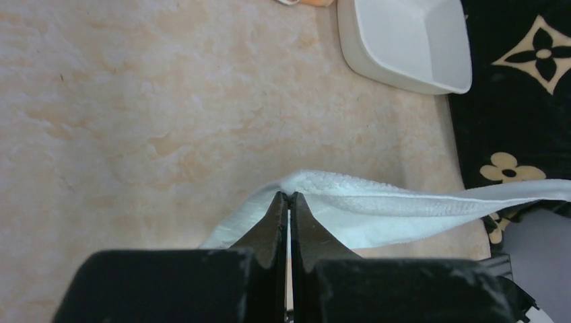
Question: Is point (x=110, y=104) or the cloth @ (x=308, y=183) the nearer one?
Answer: It looks like the cloth @ (x=308, y=183) is nearer.

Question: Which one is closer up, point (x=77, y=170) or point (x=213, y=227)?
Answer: It looks like point (x=77, y=170) is nearer.

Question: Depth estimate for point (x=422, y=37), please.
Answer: That's 72.3cm.

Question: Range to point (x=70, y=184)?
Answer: About 32.4cm from the camera.

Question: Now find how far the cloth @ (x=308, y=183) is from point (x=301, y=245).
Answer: The distance is about 8.2cm.

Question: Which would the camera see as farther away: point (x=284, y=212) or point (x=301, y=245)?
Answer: Point (x=284, y=212) sits farther back.

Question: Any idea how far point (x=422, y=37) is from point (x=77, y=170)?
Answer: Looks like 76.7cm.

